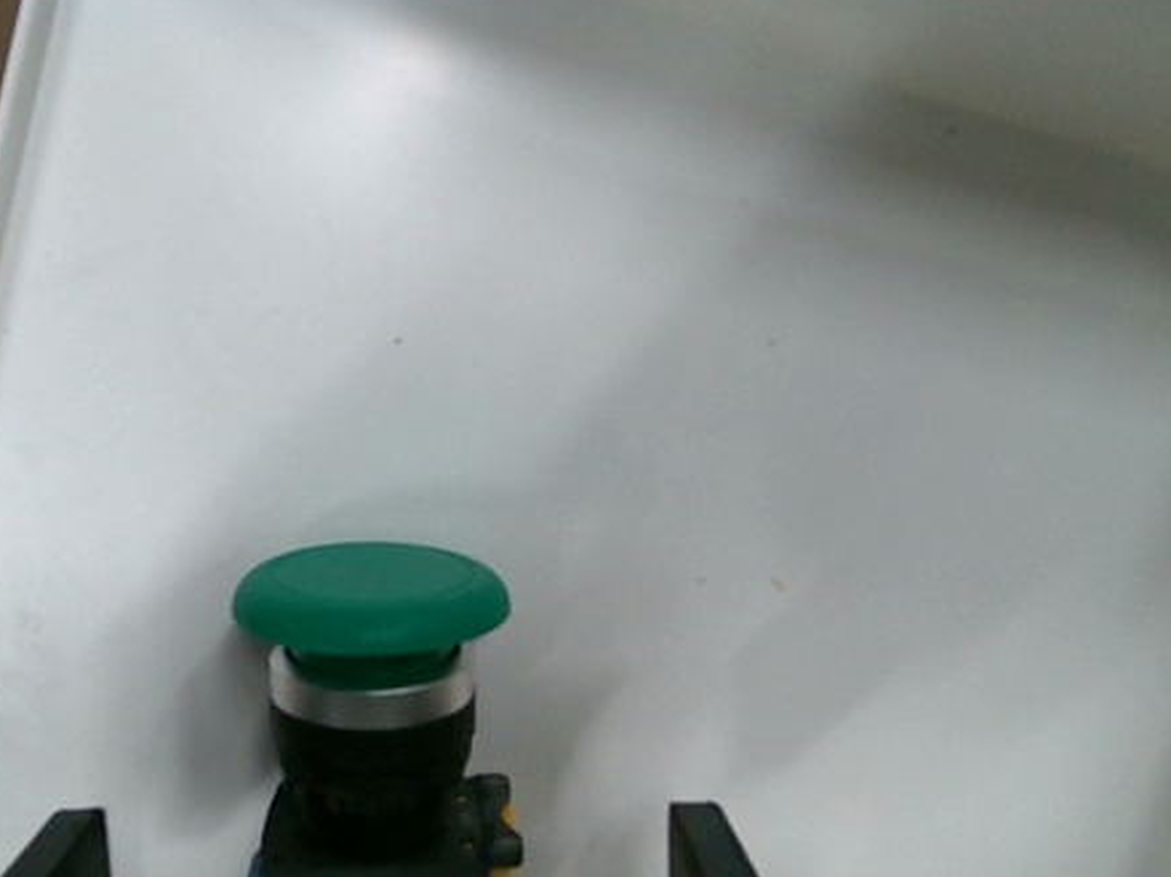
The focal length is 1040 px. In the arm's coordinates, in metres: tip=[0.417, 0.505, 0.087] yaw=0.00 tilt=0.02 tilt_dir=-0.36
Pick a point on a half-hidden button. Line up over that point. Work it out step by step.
Half-hidden button: pixel (372, 721)
Spot straight below the gripper: (388, 832)
Error right in the picture ≈ 0.000 m
Error up in the picture ≈ 0.027 m
Picture right, in the arm's axes = (cos(yaw), sin(yaw)) = (cos(0.00), sin(0.00)) = (1.000, 0.000)
Picture up, in the arm's axes = (-sin(yaw), cos(yaw)) = (0.000, 1.000)
Move = error right × picture right + error up × picture up = 0.000 × (1.000, 0.000) + 0.027 × (0.000, 1.000) = (0.000, 0.027) m
Target = tip + move = (0.417, 0.505) + (0.000, 0.027) = (0.417, 0.532) m
Distance to move = √(0.000² + 0.027²) = 0.027 m
Already lined up (within 0.02 m)? 0.027 ≥ 0.02, so no
